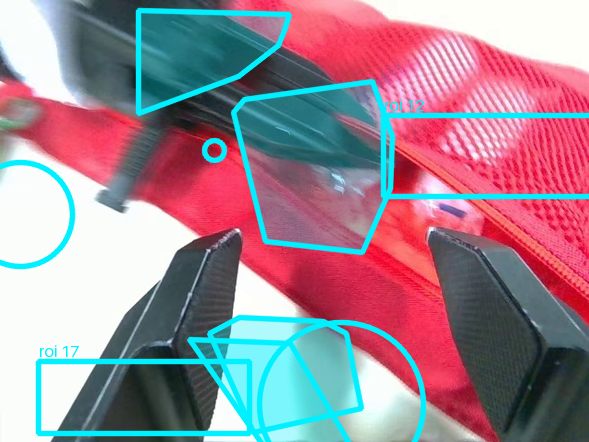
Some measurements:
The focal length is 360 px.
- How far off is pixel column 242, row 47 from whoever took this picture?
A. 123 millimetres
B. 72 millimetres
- A. 123 millimetres
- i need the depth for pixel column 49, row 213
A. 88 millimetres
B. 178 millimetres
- B. 178 millimetres
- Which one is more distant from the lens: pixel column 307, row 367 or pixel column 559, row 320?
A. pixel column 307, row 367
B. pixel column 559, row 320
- A. pixel column 307, row 367
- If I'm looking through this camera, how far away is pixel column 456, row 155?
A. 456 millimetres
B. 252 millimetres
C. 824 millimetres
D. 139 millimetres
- D. 139 millimetres
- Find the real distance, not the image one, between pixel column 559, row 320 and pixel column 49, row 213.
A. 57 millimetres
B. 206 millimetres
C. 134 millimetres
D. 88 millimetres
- B. 206 millimetres
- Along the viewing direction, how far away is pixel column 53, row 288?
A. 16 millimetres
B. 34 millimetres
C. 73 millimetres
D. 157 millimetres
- D. 157 millimetres
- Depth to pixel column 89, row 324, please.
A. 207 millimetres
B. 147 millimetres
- B. 147 millimetres
